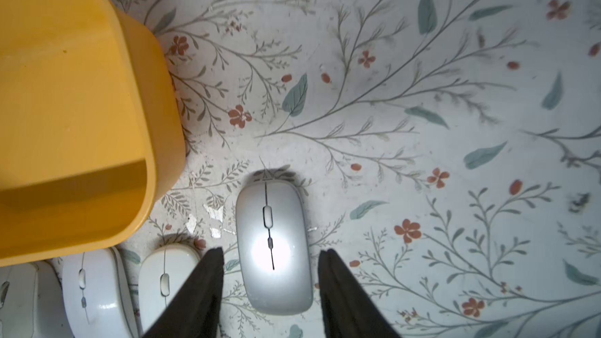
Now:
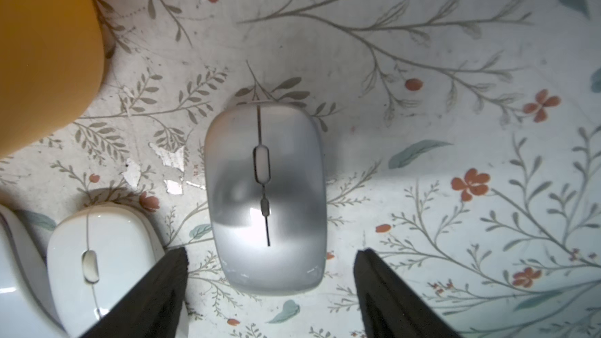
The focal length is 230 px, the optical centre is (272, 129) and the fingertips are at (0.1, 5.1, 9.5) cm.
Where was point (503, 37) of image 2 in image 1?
[402, 139]
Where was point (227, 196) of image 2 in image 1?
[248, 236]
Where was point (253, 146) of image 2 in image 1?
[262, 206]
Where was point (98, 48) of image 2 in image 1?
[183, 151]
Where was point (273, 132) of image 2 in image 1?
[274, 197]
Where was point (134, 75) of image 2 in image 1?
[198, 165]
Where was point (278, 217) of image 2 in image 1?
[279, 250]
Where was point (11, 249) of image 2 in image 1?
[116, 275]
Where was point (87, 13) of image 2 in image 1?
[181, 138]
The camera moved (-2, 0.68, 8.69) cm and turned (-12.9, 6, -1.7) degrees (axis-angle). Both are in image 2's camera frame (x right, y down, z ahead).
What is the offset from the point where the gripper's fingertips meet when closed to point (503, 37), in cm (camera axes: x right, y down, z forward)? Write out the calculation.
In image 1: (402, 139)
Lens distortion: small
With the camera's turn undone = (402, 139) rotated by (12.9, -6, 1.7) degrees = (374, 91)
Parallax in x = 374 - 503 = -129 px
Pixels from centre = 374 - 272 = 102 px
Depth = (focal length * move right - pixels from centre * move ahead) / parallax = (230 * (-2) - 102 * 8.69) / (-129) = (-460 - 886.38) / (-129) = -1346.38 / (-129) = 10.4 cm
Right of the camera ≈ 10.5 cm
Down from the camera ≈ -3.9 cm
From the fingertips = (right, down, depth) - fingertips = (10.5, -3.9, 10.4) - (0.1, 5.1, 9.5) = (10.4, -9.0, 0.9) cm
Would closing now pinch that exact spot? no
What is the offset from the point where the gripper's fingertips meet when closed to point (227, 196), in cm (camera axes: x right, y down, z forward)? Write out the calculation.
In image 1: (248, 236)
Lens distortion: small, but non-square pixels can throw off triangulation
Estimated depth ≈ 10.7 cm
Right of the camera ≈ -2.1 cm
Down from the camera ≈ 2.9 cm
From the fingertips = (right, down, depth) - fingertips = (-2.1, 2.9, 10.7) - (0.1, 5.1, 9.5) = (-2.2, -2.2, 1.2) cm
Would closing now pinch that exact spot? no
